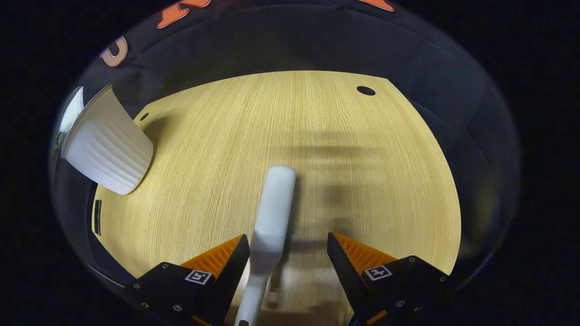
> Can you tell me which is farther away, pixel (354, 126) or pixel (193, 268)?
pixel (354, 126)
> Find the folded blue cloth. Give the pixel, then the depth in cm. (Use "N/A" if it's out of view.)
N/A
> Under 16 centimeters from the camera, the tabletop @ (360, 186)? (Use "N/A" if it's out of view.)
no
